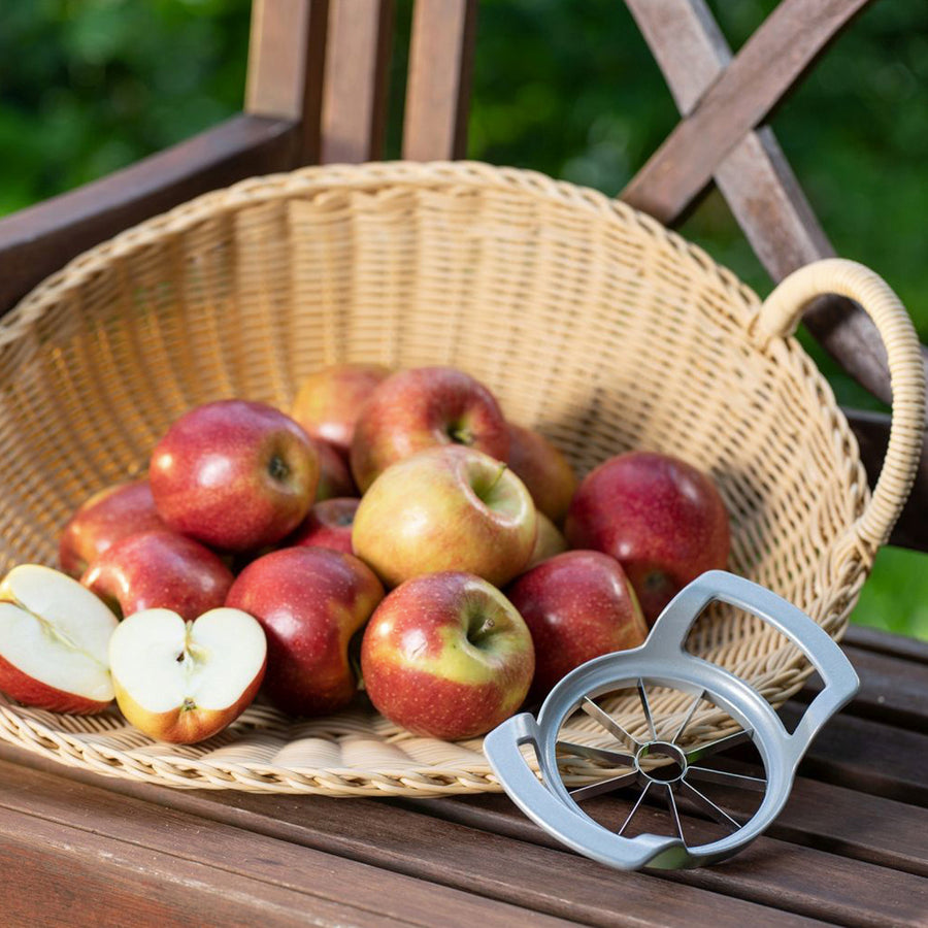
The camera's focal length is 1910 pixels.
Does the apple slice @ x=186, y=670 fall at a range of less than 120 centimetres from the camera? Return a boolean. true
